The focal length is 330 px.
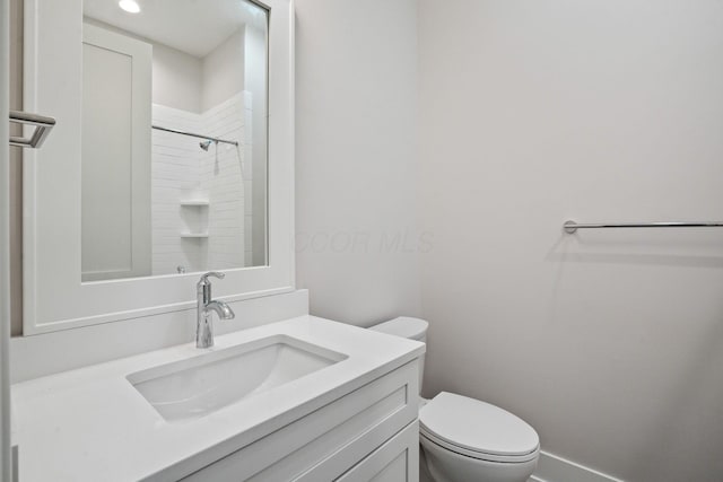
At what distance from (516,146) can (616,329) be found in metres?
0.85

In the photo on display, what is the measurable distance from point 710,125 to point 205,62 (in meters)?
1.65

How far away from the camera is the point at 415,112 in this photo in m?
1.81

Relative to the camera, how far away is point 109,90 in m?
0.81

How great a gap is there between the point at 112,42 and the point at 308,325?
0.91 m

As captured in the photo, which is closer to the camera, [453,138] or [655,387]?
[655,387]

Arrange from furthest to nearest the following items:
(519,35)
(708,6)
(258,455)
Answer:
(519,35), (708,6), (258,455)

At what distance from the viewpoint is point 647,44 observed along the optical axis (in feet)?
4.00

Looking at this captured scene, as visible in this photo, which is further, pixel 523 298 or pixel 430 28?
pixel 430 28

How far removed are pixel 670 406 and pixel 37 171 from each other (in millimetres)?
1987

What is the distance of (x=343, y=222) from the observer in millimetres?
1383

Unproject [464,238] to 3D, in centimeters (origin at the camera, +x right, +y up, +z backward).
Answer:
(51, 1, -166)

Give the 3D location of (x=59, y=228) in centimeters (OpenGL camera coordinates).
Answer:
(-65, 3, -72)

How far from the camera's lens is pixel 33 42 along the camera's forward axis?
0.68m

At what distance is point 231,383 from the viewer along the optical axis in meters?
0.86

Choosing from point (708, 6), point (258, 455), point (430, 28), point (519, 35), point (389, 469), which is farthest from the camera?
point (430, 28)

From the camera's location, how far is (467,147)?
1646mm

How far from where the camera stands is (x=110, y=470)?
1.38ft

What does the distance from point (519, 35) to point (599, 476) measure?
1.87 metres

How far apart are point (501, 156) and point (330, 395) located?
1.34 meters

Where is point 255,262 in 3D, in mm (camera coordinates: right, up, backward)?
(-346, -70, -1091)

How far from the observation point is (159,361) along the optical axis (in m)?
0.76
